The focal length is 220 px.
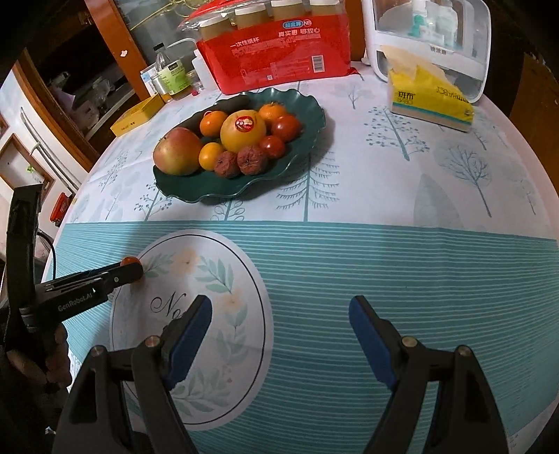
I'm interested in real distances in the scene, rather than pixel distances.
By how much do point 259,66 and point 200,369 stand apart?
480 mm

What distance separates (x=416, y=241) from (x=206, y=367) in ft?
0.690

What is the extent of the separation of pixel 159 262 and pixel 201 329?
148 millimetres

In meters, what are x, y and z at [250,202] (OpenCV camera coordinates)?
(-0.031, -0.040, 0.217)

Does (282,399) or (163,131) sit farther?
(163,131)

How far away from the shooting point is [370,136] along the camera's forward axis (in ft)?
0.756

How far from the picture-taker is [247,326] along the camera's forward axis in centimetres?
16.0

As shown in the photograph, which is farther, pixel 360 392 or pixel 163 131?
pixel 163 131

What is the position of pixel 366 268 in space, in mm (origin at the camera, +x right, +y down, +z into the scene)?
(69, 23, 160)

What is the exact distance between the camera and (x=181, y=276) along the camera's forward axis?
19.4 cm

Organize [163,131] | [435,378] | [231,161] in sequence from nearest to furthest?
[435,378] → [231,161] → [163,131]

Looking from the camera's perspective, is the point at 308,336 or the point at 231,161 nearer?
the point at 308,336

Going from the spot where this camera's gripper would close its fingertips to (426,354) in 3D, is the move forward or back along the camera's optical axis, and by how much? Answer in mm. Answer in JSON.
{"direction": "back", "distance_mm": 68}

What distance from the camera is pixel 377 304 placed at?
0.146 metres

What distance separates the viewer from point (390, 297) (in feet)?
0.477

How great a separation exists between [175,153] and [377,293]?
253 millimetres

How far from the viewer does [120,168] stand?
1.179ft

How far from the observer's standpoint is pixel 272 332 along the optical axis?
153mm

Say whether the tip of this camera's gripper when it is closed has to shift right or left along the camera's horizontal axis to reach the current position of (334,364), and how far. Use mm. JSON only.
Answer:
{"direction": "right", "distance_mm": 38}

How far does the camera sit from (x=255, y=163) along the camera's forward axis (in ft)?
0.677

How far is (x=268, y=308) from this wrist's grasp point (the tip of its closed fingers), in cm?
3.9

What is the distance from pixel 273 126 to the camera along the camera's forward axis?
0.751 feet

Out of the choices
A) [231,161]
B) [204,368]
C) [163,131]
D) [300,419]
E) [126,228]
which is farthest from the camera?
[163,131]

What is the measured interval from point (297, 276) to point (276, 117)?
7.73 inches

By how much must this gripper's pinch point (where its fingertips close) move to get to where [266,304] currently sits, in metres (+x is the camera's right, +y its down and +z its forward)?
(-0.012, 0.015, 0.036)

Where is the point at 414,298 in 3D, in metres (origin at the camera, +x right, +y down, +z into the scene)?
(0.105, 0.046, 0.140)
